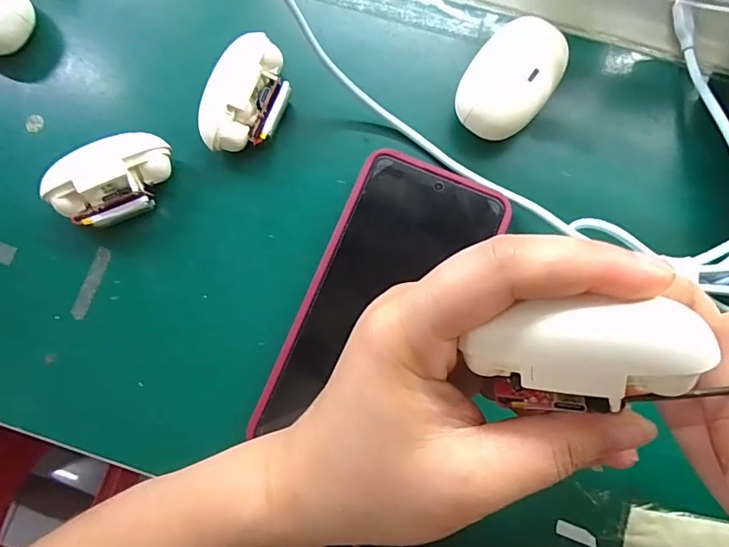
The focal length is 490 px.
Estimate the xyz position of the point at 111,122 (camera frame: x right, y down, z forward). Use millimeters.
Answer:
(-144, -86, 278)

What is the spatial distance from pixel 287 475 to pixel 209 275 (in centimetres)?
13.2

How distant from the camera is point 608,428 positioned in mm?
143

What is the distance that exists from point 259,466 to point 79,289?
15.6 centimetres

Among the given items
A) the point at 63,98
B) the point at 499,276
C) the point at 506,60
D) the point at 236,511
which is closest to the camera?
the point at 499,276

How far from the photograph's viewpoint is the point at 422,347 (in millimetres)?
136

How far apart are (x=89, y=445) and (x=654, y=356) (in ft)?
0.850

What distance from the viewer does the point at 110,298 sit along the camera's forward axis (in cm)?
25.9

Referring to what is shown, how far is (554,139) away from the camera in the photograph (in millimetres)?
275

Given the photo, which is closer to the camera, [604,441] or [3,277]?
[604,441]

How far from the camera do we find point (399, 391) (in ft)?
0.454

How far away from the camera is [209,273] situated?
26.1 centimetres

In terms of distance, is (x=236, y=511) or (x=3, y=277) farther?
(x=3, y=277)

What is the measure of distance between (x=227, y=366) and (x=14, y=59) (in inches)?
8.29

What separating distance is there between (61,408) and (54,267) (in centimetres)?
7.4

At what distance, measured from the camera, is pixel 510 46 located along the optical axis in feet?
0.818

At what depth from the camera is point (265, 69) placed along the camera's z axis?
25.5cm

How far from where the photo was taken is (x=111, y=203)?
246mm

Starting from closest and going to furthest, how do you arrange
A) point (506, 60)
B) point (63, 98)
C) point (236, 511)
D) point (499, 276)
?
1. point (499, 276)
2. point (236, 511)
3. point (506, 60)
4. point (63, 98)

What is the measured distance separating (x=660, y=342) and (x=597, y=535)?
0.539ft

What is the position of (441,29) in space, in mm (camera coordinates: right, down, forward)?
(45, -141, 282)

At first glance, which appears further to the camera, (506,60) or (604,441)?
(506,60)

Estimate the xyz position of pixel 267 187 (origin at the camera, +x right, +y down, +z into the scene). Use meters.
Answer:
(-0.054, -0.048, 0.271)
